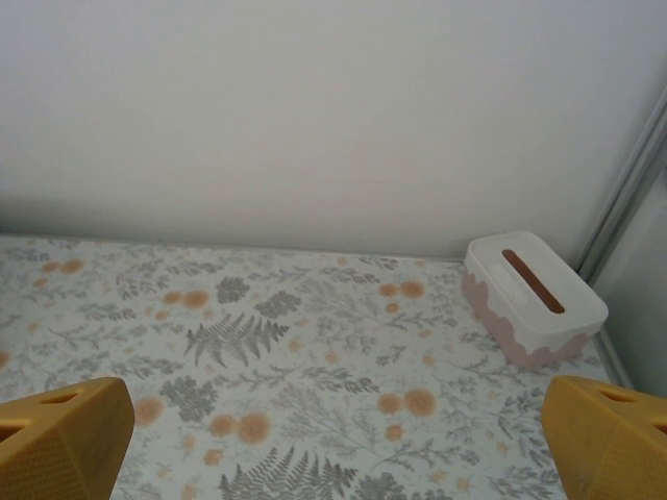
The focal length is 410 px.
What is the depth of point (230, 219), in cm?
78.9
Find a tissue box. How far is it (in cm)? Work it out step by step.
Position in the image: (540, 311)
Opposite edges: (470, 244), (579, 352)
Apparent span = sqrt((579 - 470)^2 + (352 - 244)^2) = 153 px
Actual span ≈ 20.9 cm
Distance = focal length * actual span / apparent span = 410 * 20.9 / 153 = 56.0 cm
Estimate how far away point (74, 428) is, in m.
0.075
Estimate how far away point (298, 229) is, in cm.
78.8
